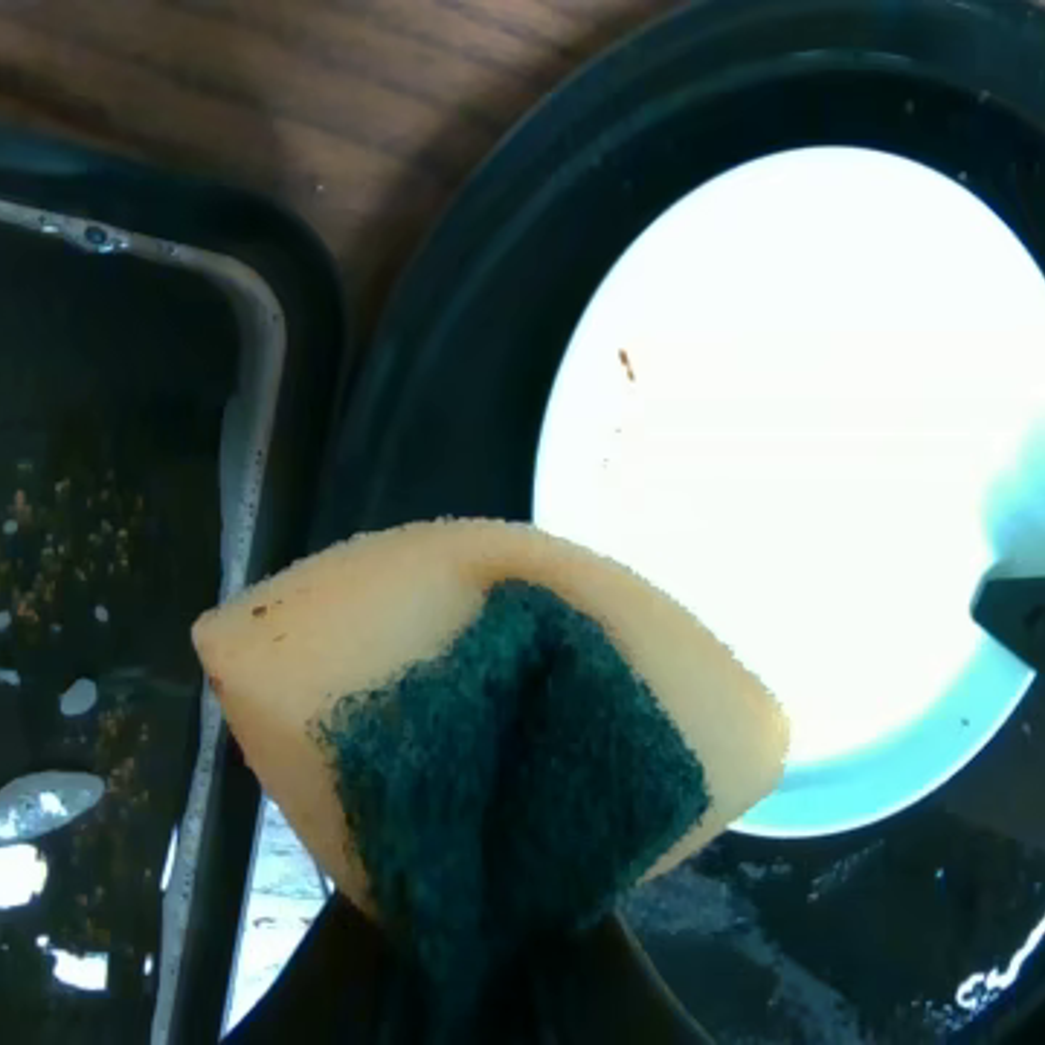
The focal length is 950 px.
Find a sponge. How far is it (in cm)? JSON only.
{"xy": [506, 730], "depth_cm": 7.6}
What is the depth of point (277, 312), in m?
0.217
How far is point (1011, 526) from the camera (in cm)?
30.5
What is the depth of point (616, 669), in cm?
7.8
